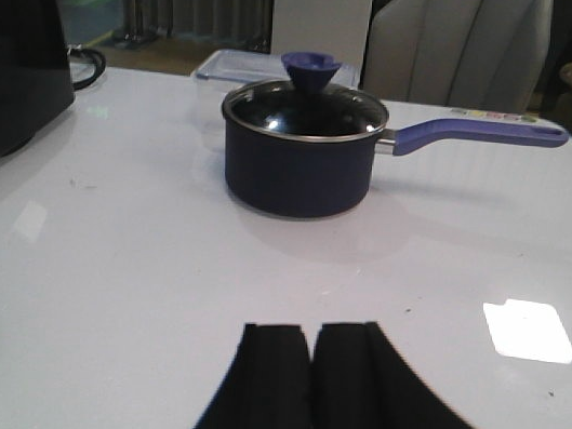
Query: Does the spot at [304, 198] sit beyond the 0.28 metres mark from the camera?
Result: Yes
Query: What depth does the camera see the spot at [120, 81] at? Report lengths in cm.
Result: 85.8 centimetres
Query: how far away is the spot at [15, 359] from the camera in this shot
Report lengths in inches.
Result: 14.0 inches
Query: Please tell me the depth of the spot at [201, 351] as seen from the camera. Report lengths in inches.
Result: 14.6 inches
